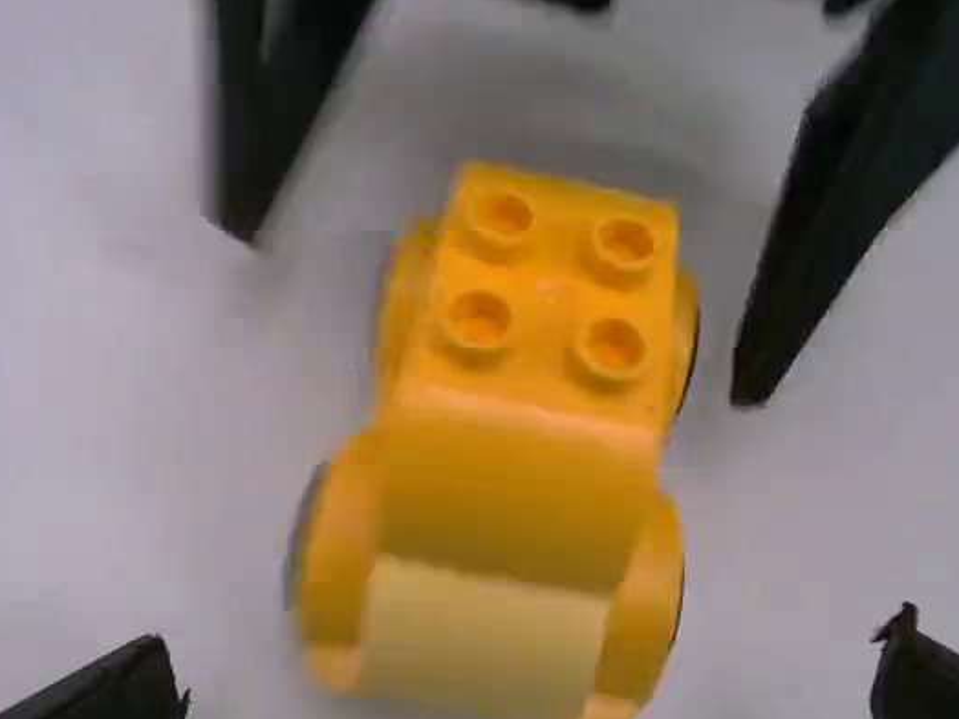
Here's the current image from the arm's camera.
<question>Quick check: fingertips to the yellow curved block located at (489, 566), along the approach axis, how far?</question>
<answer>11 mm</answer>
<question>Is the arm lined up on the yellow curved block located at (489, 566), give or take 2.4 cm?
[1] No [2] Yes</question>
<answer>2</answer>
